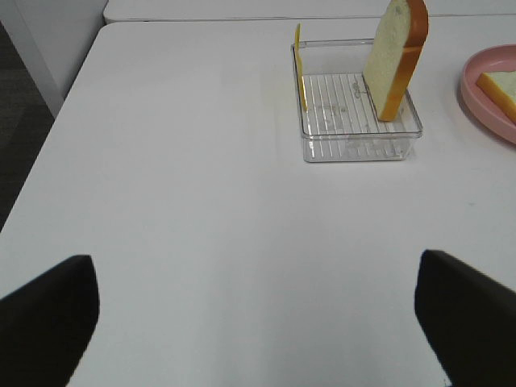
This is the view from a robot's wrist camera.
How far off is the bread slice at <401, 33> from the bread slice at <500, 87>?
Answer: 17.4 cm
